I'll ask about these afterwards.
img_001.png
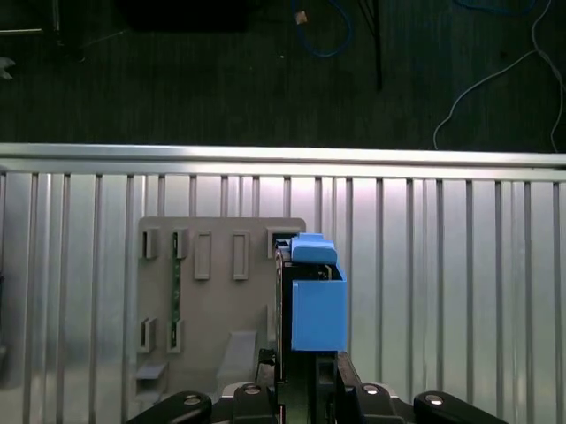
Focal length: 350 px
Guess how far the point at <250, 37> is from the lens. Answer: ~1.29m
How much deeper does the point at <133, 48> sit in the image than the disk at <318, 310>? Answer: ~1.15m
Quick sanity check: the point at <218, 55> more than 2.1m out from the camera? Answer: No
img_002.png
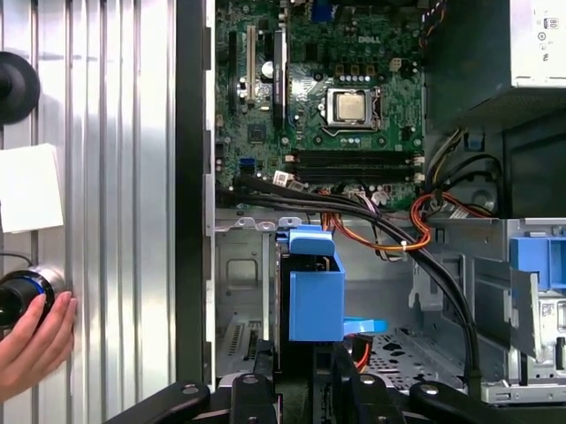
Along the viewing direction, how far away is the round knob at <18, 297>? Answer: ~0.36m
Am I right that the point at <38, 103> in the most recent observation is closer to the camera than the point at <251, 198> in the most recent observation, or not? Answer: No
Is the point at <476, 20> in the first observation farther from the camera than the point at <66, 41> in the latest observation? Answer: Yes
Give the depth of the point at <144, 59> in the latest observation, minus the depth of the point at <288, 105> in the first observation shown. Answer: -0.86m
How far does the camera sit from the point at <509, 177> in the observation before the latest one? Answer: ~0.46m
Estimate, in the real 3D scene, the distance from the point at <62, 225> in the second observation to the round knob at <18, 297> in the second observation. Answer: ~0.09m
